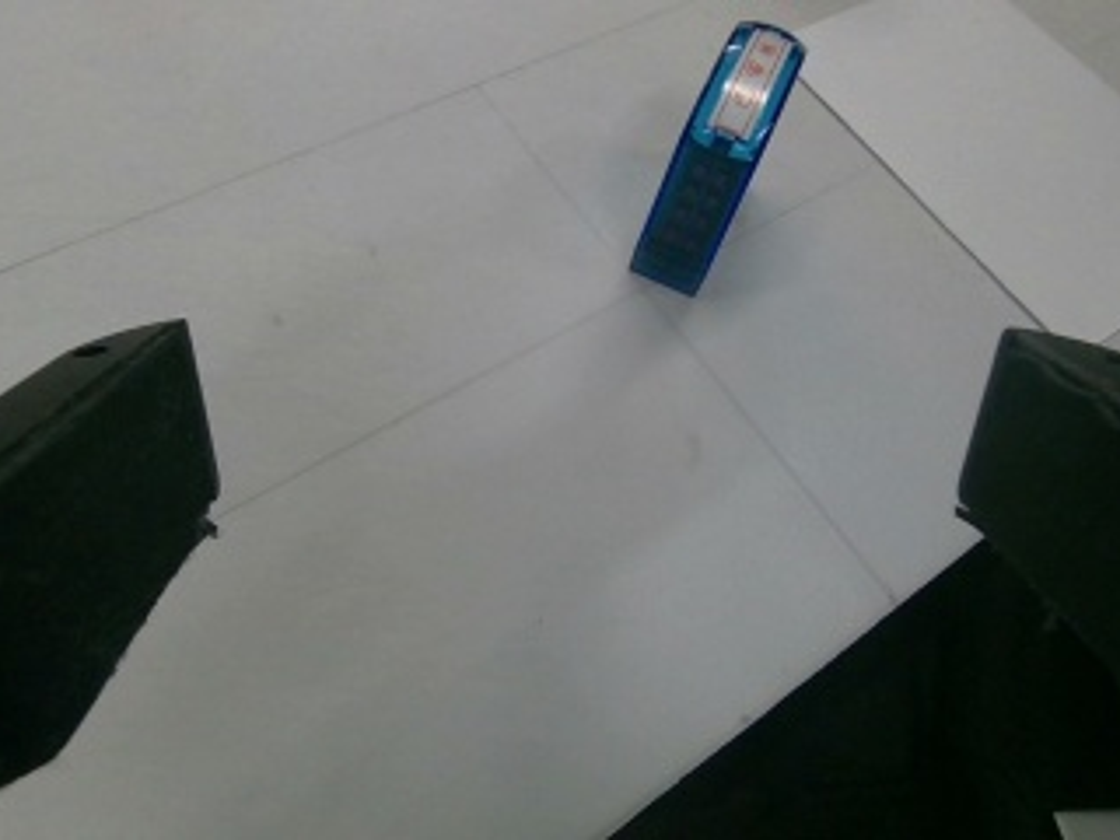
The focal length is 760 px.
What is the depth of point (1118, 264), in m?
0.241
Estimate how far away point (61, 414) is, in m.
0.066
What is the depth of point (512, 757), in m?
0.163
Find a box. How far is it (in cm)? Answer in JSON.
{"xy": [715, 159], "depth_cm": 17.7}
